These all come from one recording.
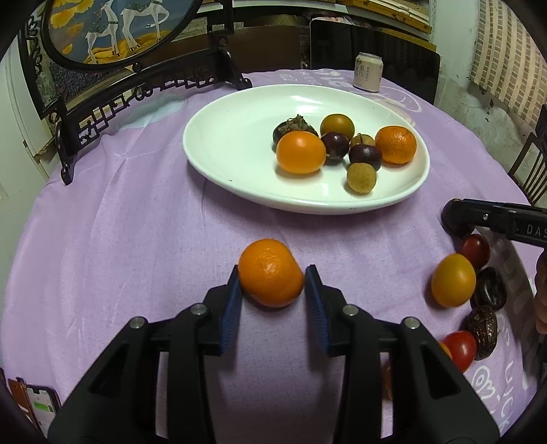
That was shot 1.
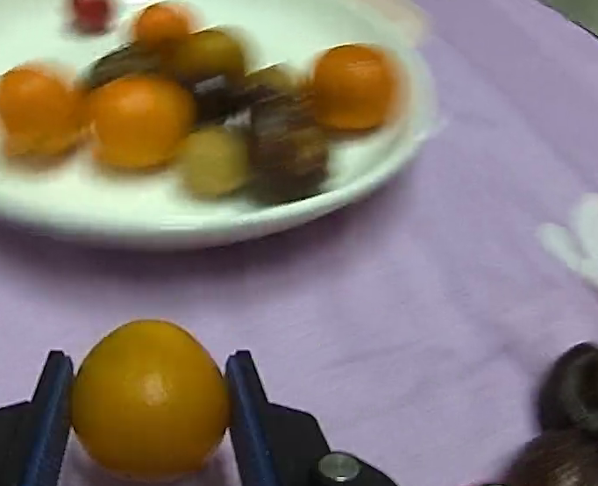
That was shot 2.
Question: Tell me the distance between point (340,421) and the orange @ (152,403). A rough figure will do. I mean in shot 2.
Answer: About 8 cm

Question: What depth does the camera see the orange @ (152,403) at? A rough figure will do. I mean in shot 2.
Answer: About 10 cm

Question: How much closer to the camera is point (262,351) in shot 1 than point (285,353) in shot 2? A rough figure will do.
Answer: 8 cm

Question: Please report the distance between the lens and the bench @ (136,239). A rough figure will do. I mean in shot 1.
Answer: About 15 cm

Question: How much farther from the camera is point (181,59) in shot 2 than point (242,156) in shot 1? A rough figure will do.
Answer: 4 cm

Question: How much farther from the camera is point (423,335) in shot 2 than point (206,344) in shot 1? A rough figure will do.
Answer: 13 cm

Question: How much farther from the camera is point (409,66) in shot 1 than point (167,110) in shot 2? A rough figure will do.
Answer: 63 cm

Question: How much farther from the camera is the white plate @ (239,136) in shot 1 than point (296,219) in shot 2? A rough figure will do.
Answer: 5 cm

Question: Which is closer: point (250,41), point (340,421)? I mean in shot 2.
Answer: Point (340,421)

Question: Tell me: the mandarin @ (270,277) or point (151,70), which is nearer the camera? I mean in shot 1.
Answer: The mandarin @ (270,277)

